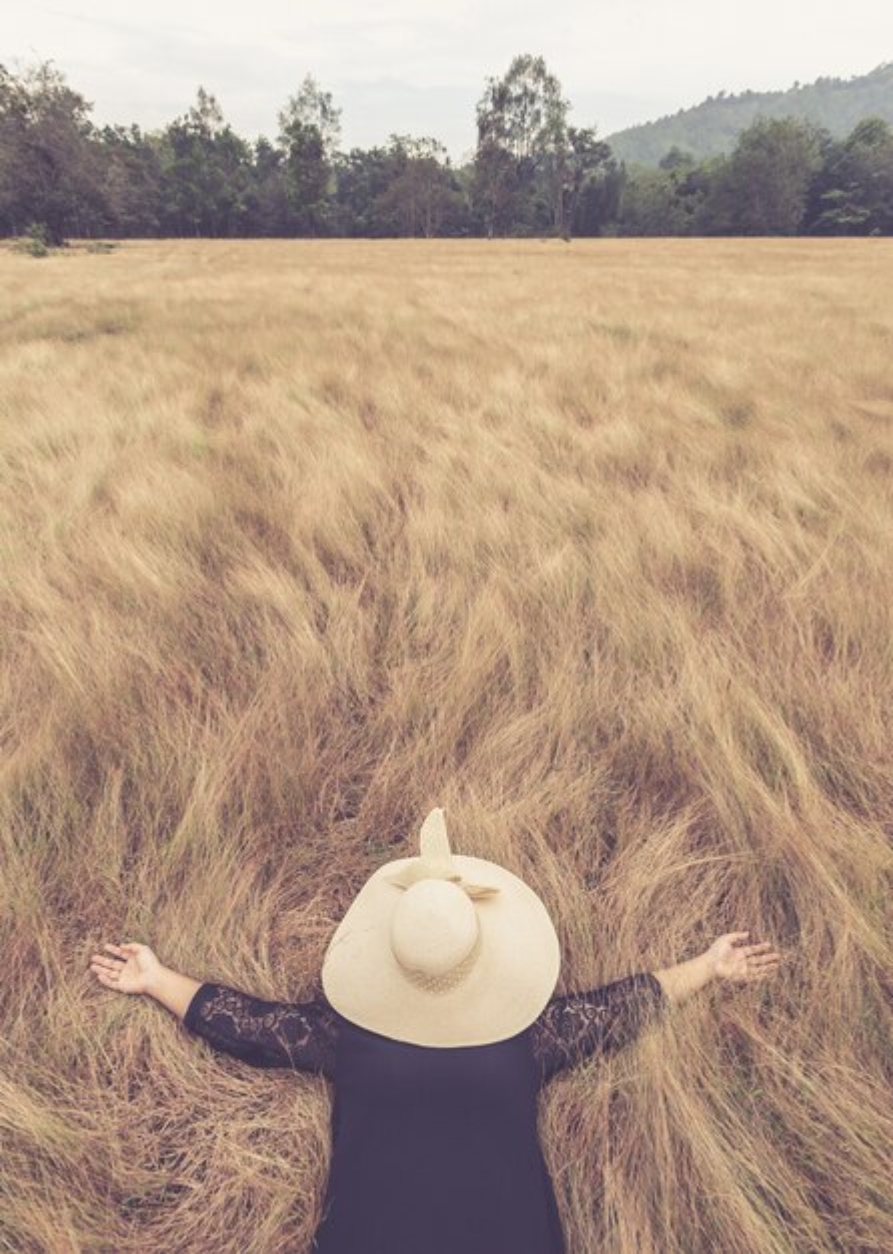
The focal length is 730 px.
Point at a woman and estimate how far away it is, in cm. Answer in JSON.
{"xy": [433, 1044], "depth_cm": 142.9}
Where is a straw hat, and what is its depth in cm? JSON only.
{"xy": [443, 950], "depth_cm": 137.4}
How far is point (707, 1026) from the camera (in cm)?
158.5
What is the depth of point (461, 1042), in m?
1.436
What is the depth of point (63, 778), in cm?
207.6
